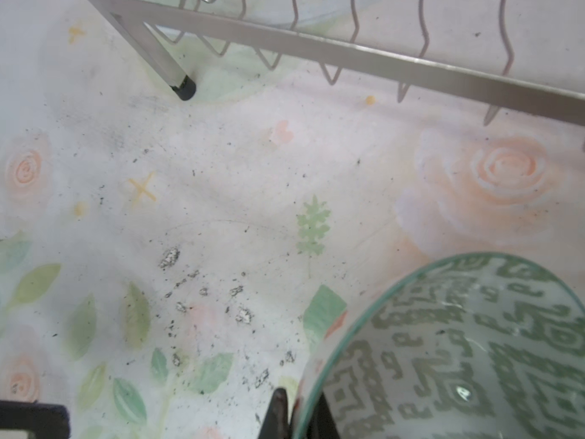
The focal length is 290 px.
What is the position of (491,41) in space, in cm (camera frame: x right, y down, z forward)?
(11.6, -9.6, 17.2)

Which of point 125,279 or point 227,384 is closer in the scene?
point 227,384

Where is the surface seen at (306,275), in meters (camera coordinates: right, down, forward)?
(0.009, 0.033, 0.173)

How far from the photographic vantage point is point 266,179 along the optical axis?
0.196 metres

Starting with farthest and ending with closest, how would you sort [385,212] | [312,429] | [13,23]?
1. [13,23]
2. [385,212]
3. [312,429]

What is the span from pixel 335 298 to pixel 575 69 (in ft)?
0.567

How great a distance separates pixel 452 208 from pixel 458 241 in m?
0.017

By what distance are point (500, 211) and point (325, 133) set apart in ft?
0.359

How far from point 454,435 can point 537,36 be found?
0.659 feet

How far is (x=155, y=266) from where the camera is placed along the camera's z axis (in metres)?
0.208

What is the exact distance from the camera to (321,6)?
0.213m

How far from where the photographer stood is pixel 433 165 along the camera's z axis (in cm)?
16.6

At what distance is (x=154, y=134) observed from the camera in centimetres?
23.5

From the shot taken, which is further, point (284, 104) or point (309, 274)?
point (284, 104)

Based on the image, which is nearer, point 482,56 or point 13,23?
point 482,56

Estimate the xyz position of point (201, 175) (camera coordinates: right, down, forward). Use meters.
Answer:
(-0.066, -0.029, 0.213)

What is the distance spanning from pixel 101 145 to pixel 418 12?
10.12 inches

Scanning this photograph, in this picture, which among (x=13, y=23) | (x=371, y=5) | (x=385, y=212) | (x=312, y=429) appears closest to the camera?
(x=312, y=429)

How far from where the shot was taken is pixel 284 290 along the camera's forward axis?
0.576 feet

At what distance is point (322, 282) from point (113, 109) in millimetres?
229

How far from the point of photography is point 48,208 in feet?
0.832

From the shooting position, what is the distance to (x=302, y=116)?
0.199 meters

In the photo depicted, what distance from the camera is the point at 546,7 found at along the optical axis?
0.548 feet
